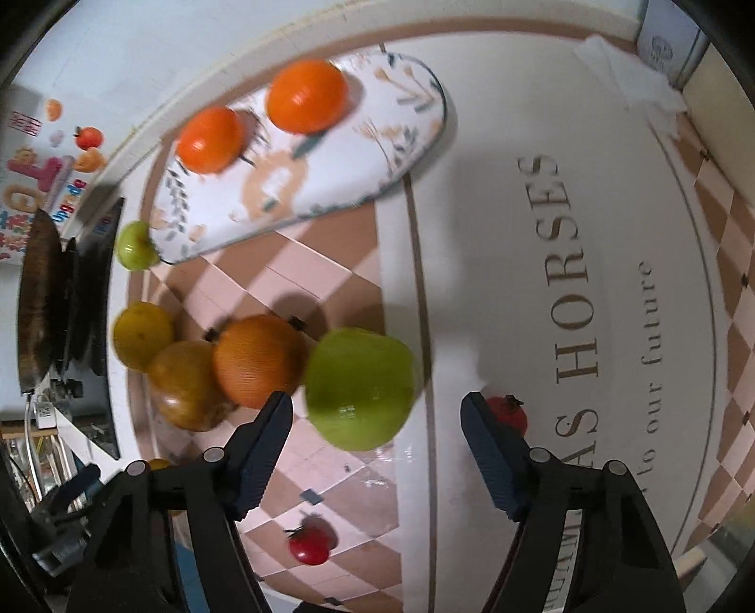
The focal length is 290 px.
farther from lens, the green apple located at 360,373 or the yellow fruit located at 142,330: the yellow fruit
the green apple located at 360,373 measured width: 5.1 centimeters
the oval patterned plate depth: 18.9 centimeters
